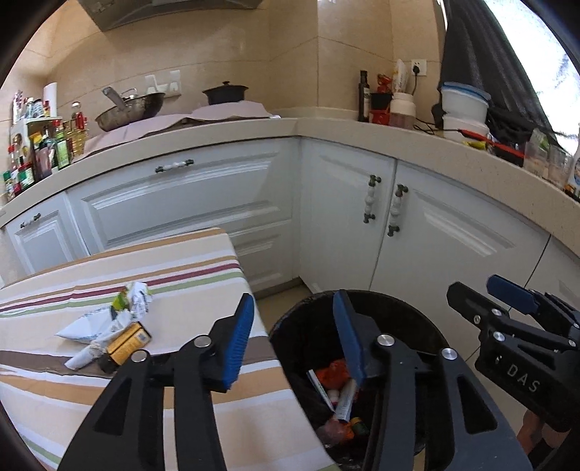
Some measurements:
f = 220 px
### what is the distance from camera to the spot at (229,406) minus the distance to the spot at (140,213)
-430 millimetres

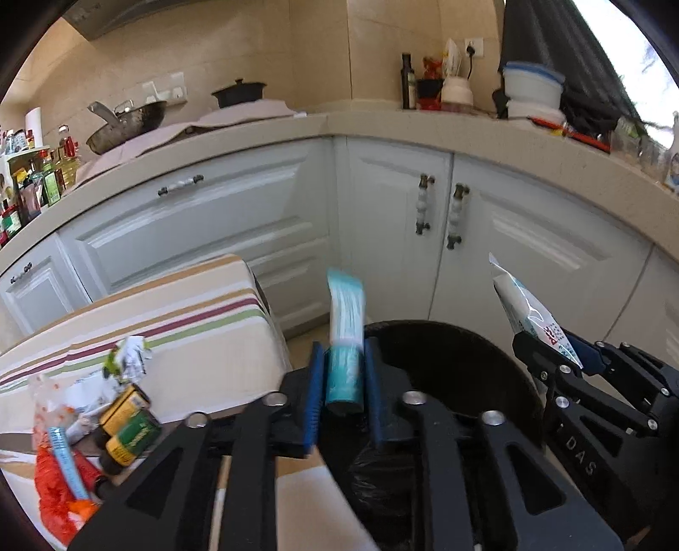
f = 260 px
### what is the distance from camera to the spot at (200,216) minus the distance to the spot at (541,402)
366 millimetres

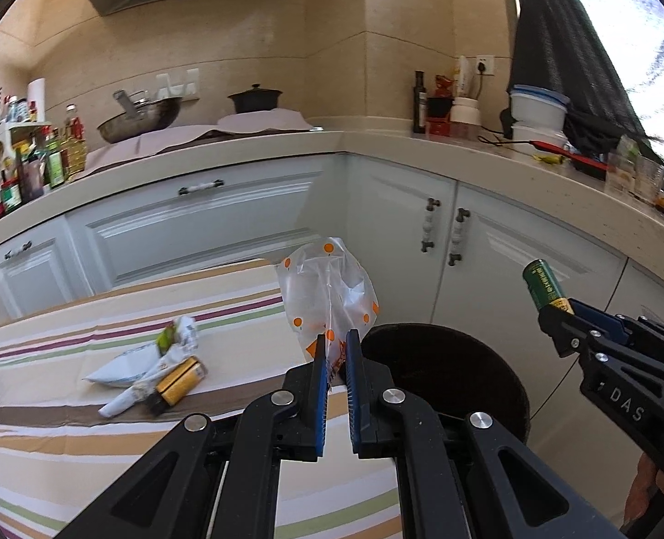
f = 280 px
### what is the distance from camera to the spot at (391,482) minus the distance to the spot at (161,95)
-638 millimetres

